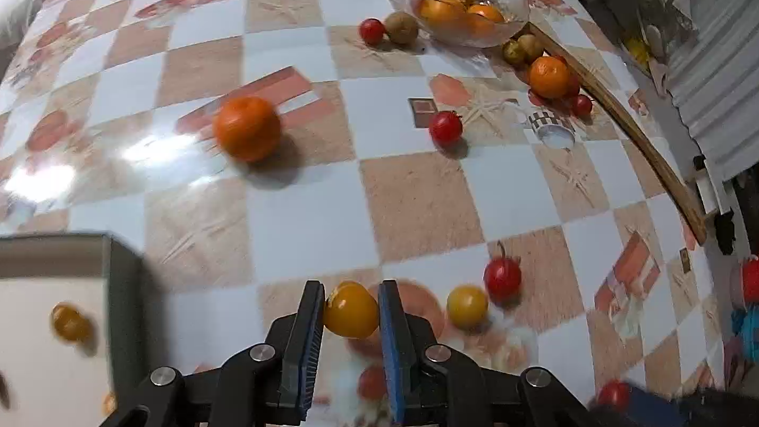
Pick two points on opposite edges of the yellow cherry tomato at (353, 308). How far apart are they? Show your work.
True size ≈ 2.0 cm
Edge pixels: (346, 337), (360, 283)
Size in the image = sqrt((360 - 346)^2 + (337 - 283)^2) = 56 px
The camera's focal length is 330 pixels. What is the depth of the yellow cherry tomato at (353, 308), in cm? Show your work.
Distance from the camera = focal length * true size / size in the image = 330 * 2.0 / 56 = 11.8 cm
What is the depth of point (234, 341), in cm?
15.0
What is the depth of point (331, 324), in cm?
11.0
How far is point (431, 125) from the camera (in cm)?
19.6
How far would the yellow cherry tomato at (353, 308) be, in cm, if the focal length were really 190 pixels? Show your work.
Distance from the camera = focal length * true size / size in the image = 190 * 2.0 / 56 = 6.8 cm
